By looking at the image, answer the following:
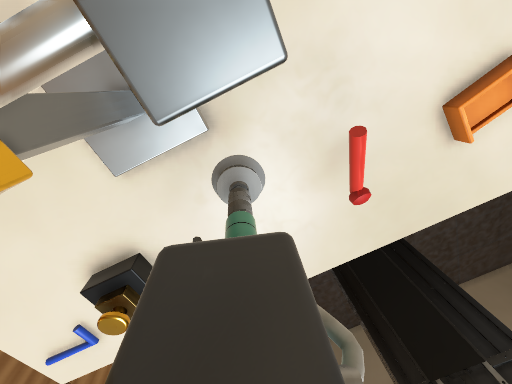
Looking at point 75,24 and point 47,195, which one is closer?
point 75,24

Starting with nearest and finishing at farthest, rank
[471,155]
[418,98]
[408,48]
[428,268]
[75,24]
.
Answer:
[75,24] < [408,48] < [418,98] < [471,155] < [428,268]

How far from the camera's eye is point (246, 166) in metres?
0.18

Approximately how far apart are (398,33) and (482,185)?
10.46 inches

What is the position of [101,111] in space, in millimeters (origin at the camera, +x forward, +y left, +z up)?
(157, 107, 56)

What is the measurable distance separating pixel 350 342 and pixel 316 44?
0.26 m

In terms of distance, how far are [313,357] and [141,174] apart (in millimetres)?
287

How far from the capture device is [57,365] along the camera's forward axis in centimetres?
39.4

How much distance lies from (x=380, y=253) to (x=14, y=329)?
91.9cm

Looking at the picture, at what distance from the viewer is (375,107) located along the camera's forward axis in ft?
0.90

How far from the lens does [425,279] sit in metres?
0.66

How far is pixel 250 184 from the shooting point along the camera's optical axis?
175mm

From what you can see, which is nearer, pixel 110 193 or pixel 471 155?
pixel 110 193

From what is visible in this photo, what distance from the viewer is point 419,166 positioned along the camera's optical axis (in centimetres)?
31.4

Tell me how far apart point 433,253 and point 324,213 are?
1.78m

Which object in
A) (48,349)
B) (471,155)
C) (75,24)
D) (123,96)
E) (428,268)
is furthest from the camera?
(428,268)

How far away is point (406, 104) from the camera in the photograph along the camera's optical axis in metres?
0.28

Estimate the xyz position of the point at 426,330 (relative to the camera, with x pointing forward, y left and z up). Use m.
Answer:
(0.561, -0.421, -0.342)

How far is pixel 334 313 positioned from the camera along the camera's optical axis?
1.76 m

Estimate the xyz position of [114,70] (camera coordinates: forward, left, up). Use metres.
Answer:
(0.214, 0.133, 0.115)

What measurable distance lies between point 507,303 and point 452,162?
2.10 m

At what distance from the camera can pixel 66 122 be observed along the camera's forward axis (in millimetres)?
121

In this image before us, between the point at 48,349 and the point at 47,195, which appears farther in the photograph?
the point at 48,349
